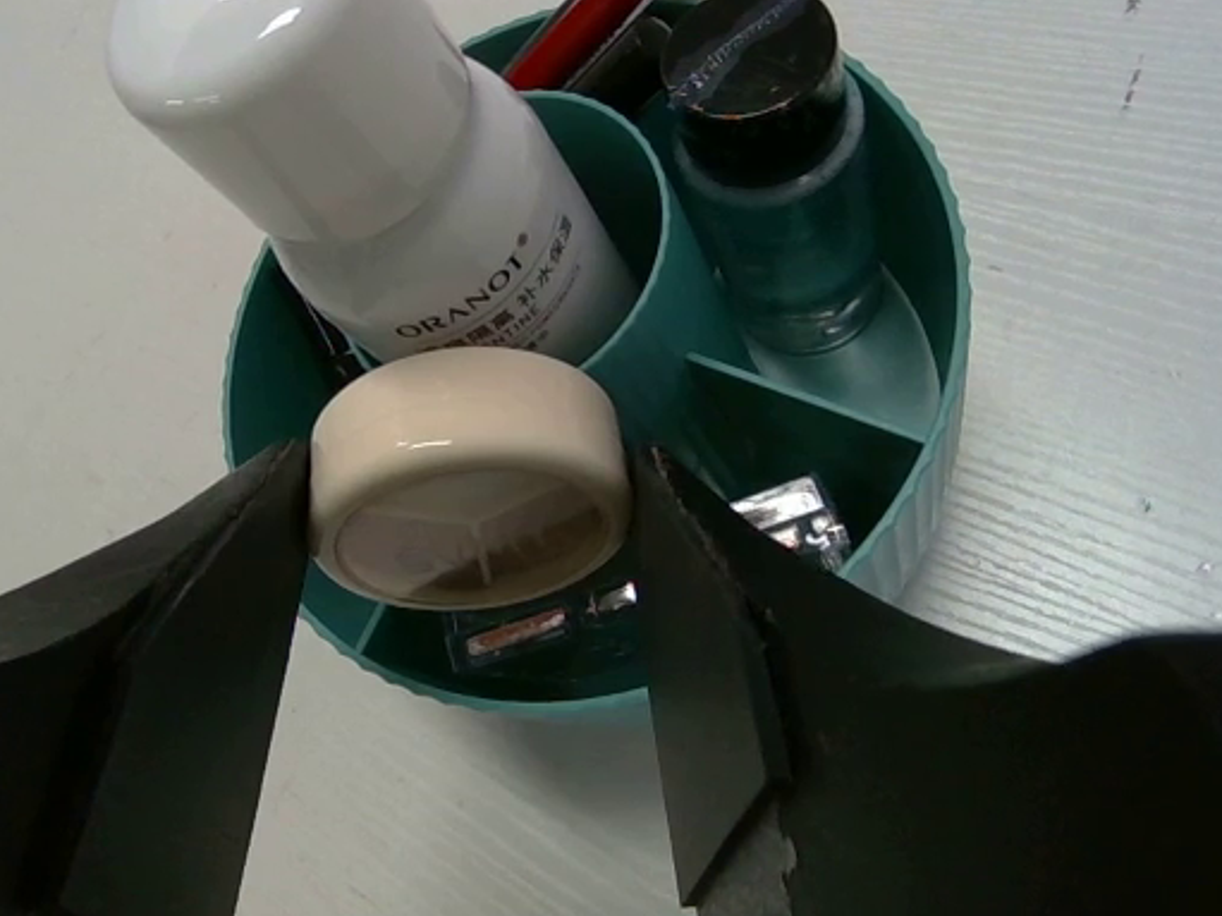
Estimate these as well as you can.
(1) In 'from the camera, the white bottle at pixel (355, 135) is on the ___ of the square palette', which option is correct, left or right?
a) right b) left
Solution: b)
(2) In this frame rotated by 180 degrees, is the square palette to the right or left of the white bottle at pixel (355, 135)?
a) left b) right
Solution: a)
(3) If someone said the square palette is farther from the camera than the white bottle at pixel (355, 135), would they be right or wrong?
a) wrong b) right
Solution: b)
